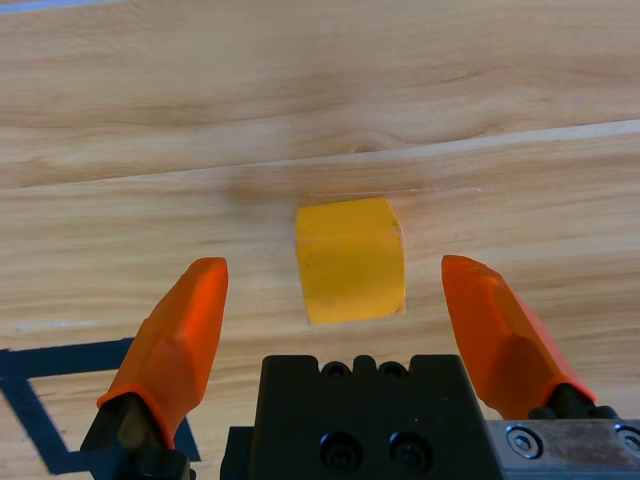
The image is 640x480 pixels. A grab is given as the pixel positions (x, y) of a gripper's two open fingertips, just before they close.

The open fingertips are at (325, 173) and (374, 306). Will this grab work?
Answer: Yes

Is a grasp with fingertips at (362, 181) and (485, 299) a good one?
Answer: No

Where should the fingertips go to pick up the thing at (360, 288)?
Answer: [[278, 255], [416, 236]]

